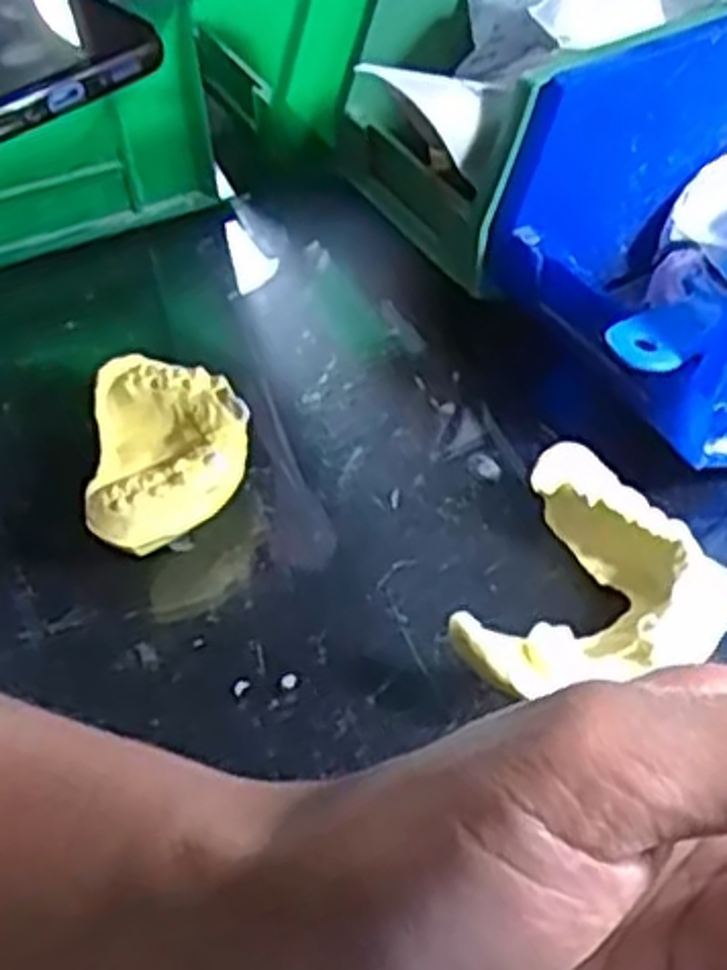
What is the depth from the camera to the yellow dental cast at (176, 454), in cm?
33.8
